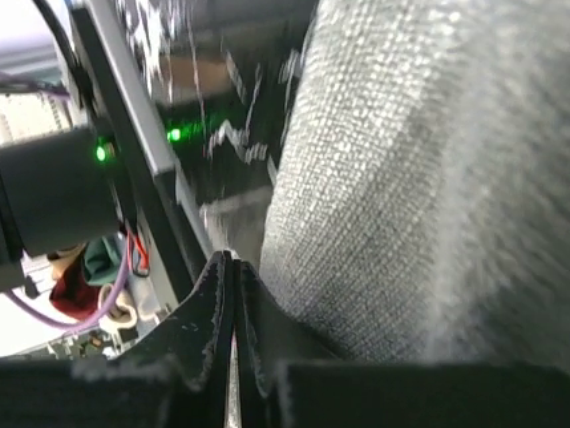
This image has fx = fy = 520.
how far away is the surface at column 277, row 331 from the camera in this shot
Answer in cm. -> 9.1
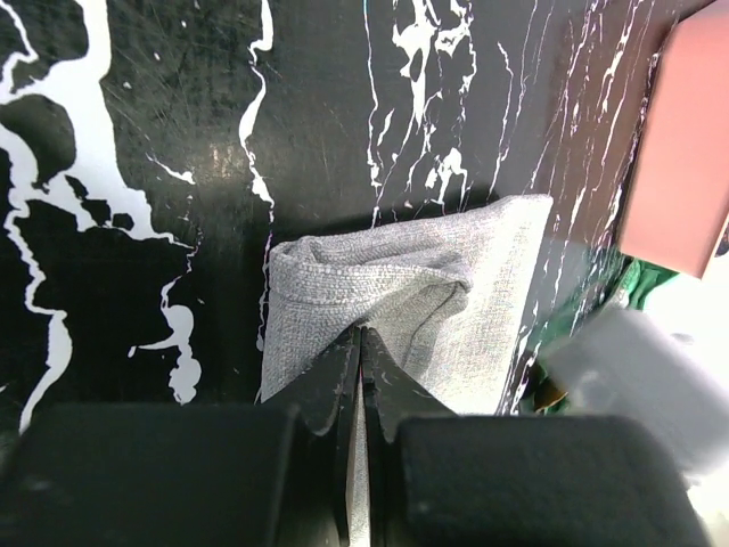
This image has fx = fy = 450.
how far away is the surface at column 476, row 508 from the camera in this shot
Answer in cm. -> 3.0
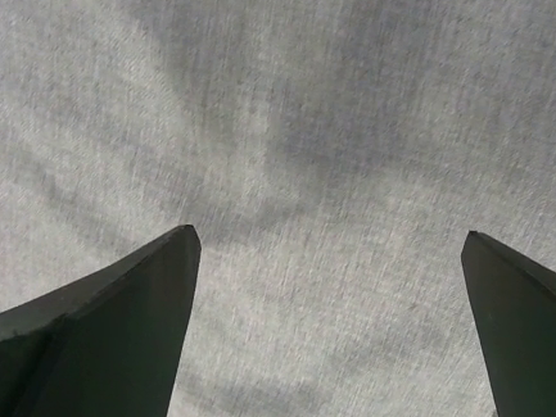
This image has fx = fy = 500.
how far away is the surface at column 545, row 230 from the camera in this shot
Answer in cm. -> 16.7
